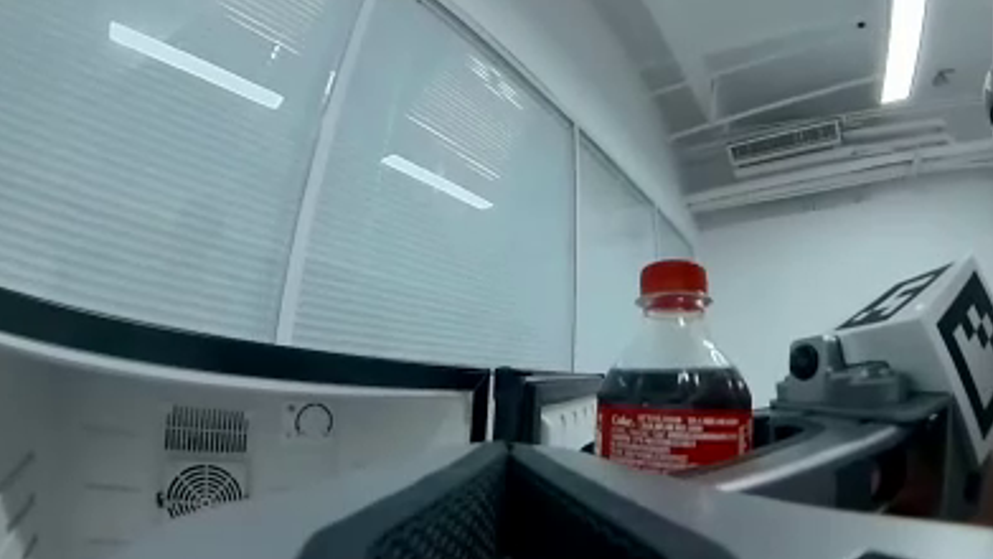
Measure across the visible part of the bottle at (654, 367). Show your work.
True size ≈ 5.0 cm
Edges: (610, 367), (735, 367)
Apparent size = 735 - 610 = 125 px
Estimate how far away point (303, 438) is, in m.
0.405
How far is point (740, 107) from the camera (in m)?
2.607
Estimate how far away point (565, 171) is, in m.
1.587
